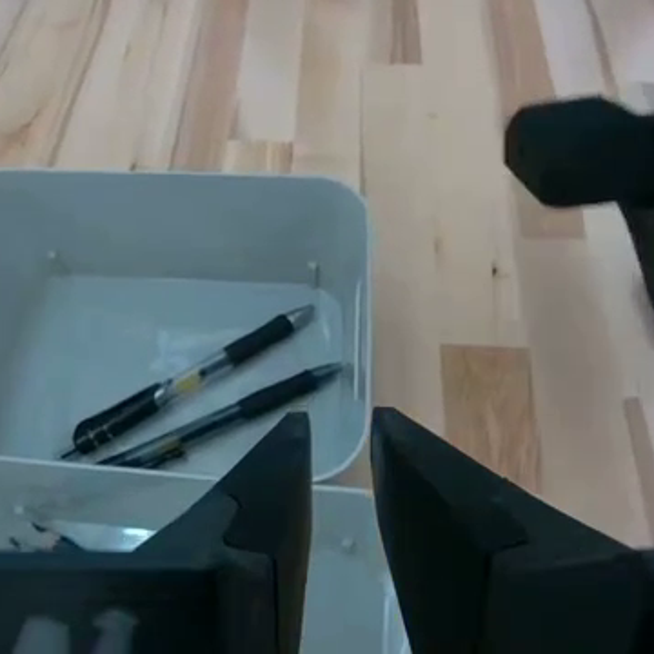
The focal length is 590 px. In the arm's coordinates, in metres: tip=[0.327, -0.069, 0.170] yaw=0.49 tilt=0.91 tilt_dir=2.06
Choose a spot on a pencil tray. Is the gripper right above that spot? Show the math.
Pencil tray: pixel (93, 275)
Spot straight below the gripper: (310, 588)
Gap right in the picture ≈ -0.120 m
Gap up in the picture ≈ 0.165 m
Picture right, in the arm's axes = (cos(yaw), sin(yaw)) = (cos(0.49), sin(0.49)) = (0.882, 0.471)
Picture up, in the arm's axes = (-sin(yaw), cos(yaw)) = (-0.471, 0.882)
Move = gap right × picture right + gap up × picture up = -0.120 × (0.882, 0.471) + 0.165 × (-0.471, 0.882) = (-0.184, 0.089) m
New position = tip + move = (0.327, -0.069) + (-0.184, 0.089) = (0.143, 0.020) m
Length of the move = √((-0.184)² + 0.089²) = 0.204 m
Lined up (within 0.02 m)? 0.204 ≥ 0.02, so no
